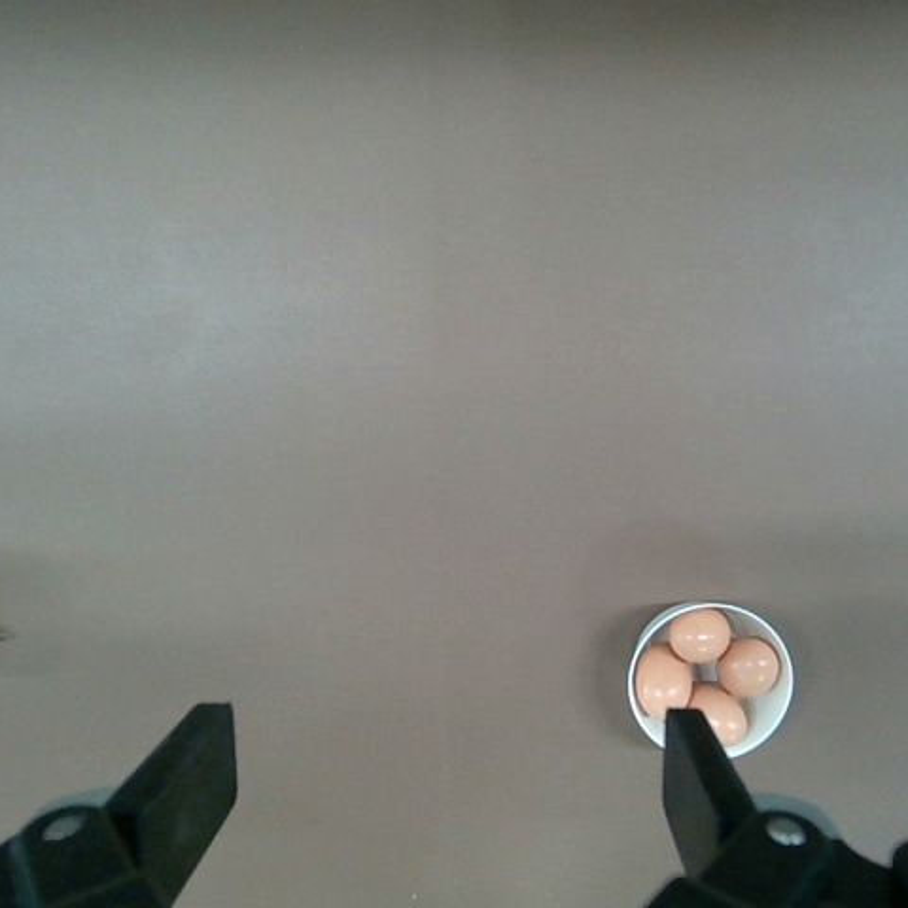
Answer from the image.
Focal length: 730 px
Compared with the jaws, is the white bowl seen at (767, 710) on the left or the right?
Answer: right
Tell me the sideways offset of the egg seen at (750, 666) relative to the end effector. In cm, please. Digits only. Count right as positive.
Answer: +18.8
remaining fingertip advance to the egg seen at (750, 666) (cm)? Digits only.
Answer: 33.9
By how much should the gripper move forward to bring its tips level with the white bowl seen at (767, 710) (cm)? Digits only.
Answer: 34.2
